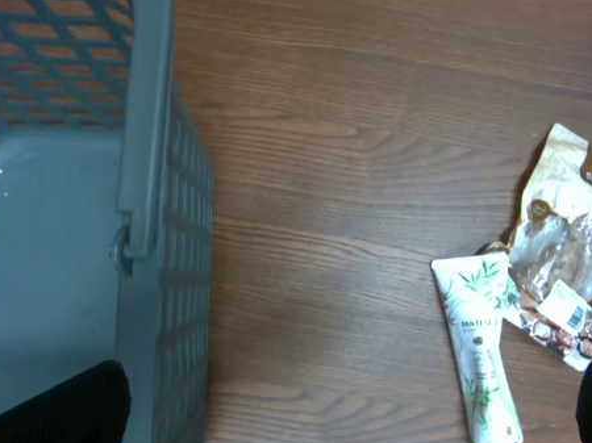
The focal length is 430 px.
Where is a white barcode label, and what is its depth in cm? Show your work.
Position in the image: (565, 306)
Opposite edges: (549, 295), (584, 321)
Span in the image = √((584 − 549)² + (321 − 295)²) = 44 px
True span ≈ 4.6 cm
Depth = focal length × true span / span in the image = 430 × 4.6 / 44 = 45.0 cm
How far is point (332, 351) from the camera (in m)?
0.45
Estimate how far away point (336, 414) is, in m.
0.44
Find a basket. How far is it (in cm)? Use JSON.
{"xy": [69, 176], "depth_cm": 44.0}
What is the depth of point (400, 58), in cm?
47.9
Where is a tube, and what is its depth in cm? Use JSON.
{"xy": [478, 288], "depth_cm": 43.0}
